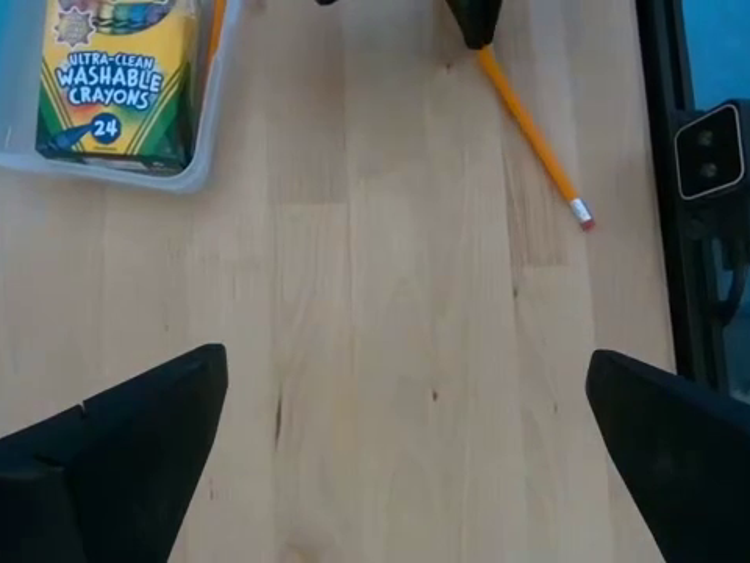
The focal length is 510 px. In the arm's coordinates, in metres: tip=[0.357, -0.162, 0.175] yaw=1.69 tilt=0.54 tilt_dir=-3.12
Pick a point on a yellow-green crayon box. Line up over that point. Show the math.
Yellow-green crayon box: pixel (117, 82)
Where the gripper would land: (364, 380)
Error right in the image: about -0.128 m
Error up in the image: about 0.149 m
Image right, in the arm's axes = (cos(yaw), sin(yaw)) = (cos(1.69), sin(1.69)) = (-0.119, 0.993)
Image up, in the arm's axes = (-sin(yaw), cos(yaw)) = (-0.993, -0.119)
Move = error right * image right + error up * image up = -0.128 * (-0.119, 0.993) + 0.149 * (-0.993, -0.119) = (-0.133, -0.145) m
Target = tip + move = (0.357, -0.162) + (-0.133, -0.145) = (0.224, -0.307) m
Length of the move = sqrt((-0.133)^2 + (-0.145)^2) = 0.197 m
Lined up to begin with (within 0.02 m)? 0.197 >= 0.02, so no
